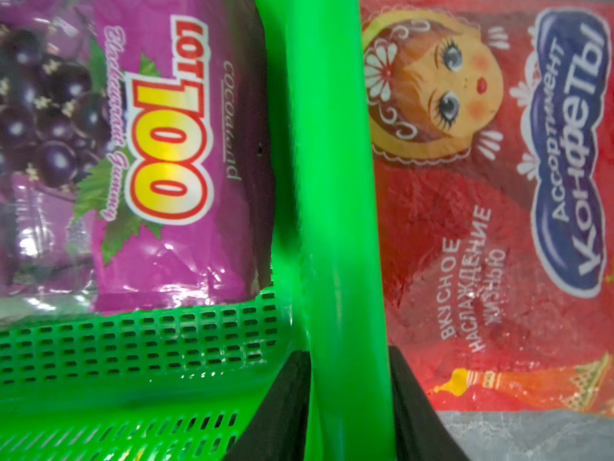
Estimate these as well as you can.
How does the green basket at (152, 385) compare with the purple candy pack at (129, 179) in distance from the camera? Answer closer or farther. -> Farther.
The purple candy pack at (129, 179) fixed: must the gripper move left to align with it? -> Yes.
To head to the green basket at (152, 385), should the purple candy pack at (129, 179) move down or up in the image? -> Down.
